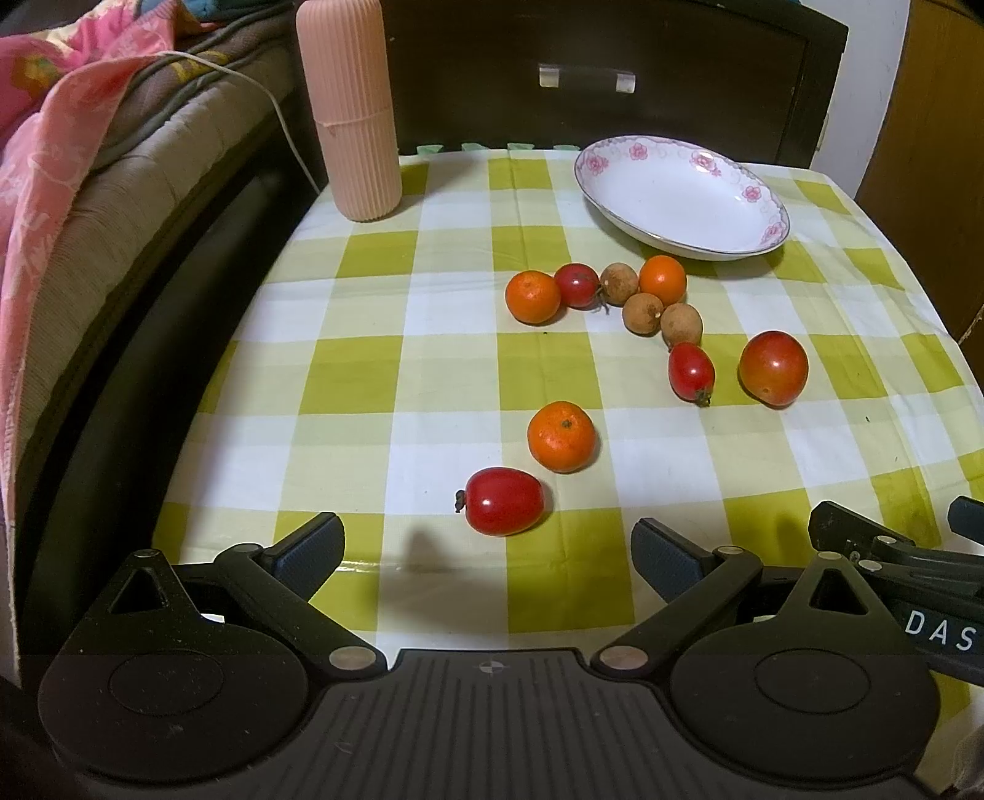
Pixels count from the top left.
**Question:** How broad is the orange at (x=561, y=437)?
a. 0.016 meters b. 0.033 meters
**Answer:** b. 0.033 meters

